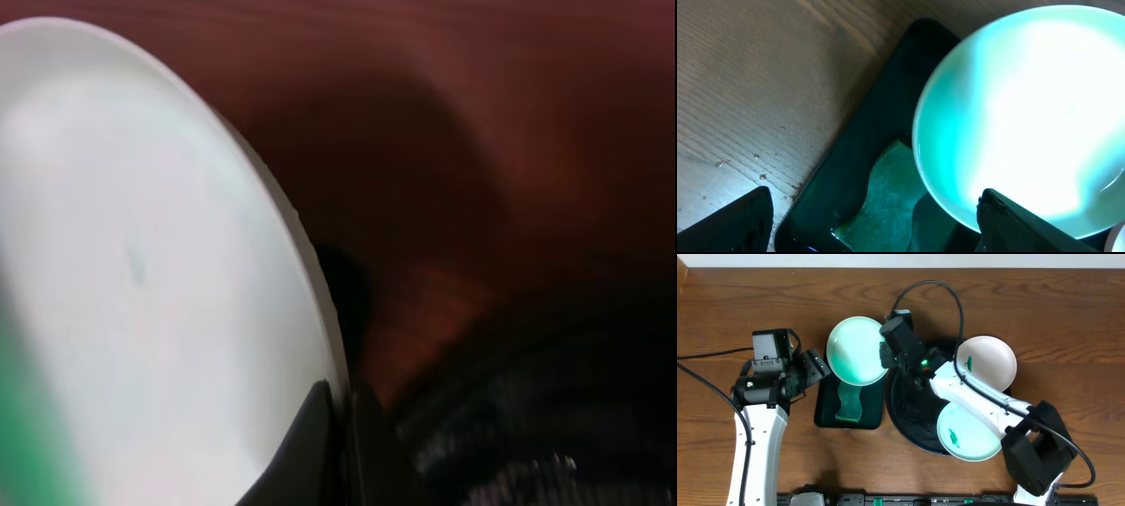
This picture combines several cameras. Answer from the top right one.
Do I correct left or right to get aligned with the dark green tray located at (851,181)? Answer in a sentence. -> Relative to the gripper, the dark green tray located at (851,181) is on the left.
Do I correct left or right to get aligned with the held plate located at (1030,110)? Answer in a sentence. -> Relative to the gripper, the held plate located at (1030,110) is on the right.
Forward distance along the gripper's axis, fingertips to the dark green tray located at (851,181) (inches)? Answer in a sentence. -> Measured along the approach axis, the fingertips are short of the dark green tray located at (851,181) by 5.6 inches.
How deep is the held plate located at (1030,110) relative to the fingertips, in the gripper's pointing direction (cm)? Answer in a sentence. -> In the pointing direction, the distance still to close between the jaws and the held plate located at (1030,110) is 10.9 centimeters.
